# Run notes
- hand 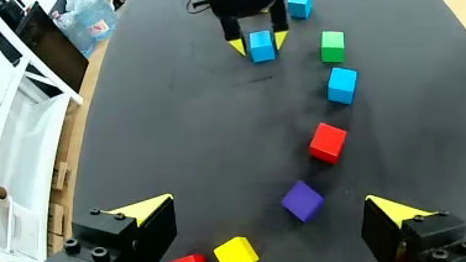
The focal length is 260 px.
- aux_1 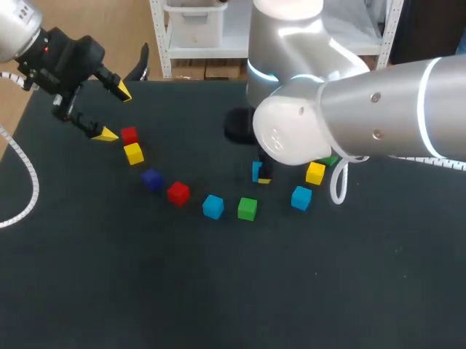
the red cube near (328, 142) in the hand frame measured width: 1.4 inches
